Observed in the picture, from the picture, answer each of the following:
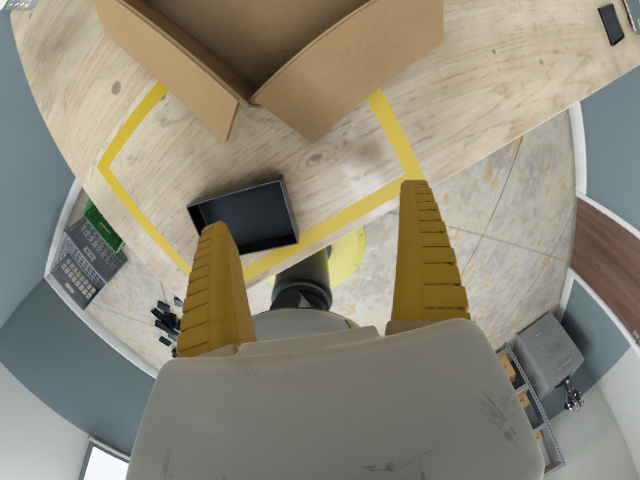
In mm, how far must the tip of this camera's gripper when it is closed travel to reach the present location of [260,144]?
88

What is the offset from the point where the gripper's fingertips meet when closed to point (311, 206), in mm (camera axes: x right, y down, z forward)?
(-4, -16, 62)

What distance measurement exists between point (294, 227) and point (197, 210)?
0.330 feet

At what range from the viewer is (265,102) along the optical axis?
112mm

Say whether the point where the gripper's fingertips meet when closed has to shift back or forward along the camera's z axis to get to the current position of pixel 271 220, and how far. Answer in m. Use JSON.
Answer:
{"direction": "forward", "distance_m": 0.065}

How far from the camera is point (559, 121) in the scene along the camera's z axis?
80.3 centimetres

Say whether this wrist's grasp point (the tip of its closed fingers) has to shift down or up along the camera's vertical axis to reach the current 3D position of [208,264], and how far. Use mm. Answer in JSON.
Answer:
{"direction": "down", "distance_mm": 28}

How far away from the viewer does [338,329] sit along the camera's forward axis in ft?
1.181

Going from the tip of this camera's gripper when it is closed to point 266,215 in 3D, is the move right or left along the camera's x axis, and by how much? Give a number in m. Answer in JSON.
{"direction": "left", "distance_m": 0.048}

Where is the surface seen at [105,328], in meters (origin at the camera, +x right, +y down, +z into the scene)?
(-2.027, 0.836, 1.556)

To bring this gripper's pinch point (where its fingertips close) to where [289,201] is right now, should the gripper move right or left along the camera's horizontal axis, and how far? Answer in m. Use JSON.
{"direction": "left", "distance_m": 0.024}

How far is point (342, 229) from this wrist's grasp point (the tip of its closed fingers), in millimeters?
80

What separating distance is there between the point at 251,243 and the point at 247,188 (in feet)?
0.221

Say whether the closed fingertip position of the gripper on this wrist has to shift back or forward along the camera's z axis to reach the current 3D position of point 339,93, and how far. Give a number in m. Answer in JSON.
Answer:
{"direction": "back", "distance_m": 0.031}

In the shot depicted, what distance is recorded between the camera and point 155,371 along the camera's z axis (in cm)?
183.3

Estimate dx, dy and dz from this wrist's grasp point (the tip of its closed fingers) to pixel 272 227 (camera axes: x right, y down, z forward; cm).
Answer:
(-4.3, 0.4, 6.9)

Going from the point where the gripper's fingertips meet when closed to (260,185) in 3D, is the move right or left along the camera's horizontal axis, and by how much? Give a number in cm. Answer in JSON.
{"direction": "left", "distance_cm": 4.6}

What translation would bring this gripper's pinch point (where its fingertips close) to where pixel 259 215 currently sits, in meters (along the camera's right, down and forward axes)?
(-0.055, -0.008, 0.062)

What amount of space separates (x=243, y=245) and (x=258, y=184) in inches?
3.01

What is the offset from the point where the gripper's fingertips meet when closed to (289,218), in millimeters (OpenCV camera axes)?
(-26, -5, 65)
